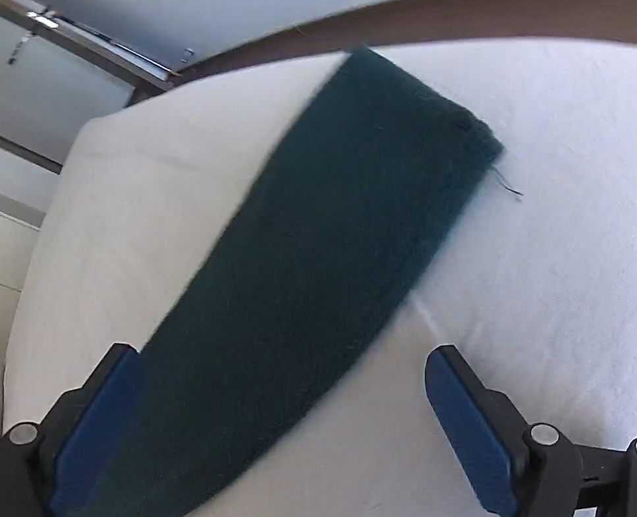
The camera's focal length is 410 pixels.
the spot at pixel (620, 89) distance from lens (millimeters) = 184
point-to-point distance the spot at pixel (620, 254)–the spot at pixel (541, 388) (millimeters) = 80
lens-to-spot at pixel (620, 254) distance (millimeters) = 168
